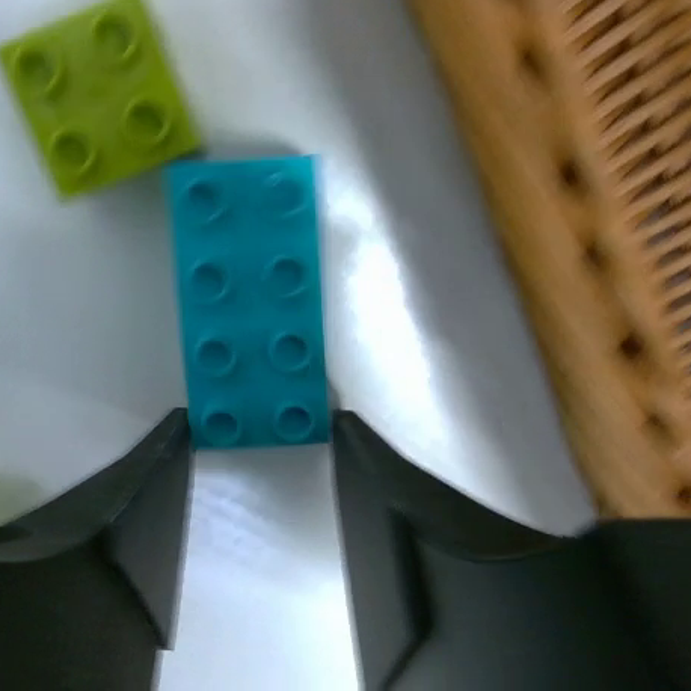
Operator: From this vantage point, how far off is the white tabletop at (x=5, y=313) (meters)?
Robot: 0.143 meters.
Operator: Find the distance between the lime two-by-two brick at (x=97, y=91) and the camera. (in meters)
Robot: 0.115 meters.
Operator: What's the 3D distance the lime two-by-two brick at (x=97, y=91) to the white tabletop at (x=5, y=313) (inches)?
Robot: 2.3 inches.
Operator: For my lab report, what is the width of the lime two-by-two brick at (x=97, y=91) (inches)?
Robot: 1.2 inches.
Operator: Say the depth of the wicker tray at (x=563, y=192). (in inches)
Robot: 4.8 inches.
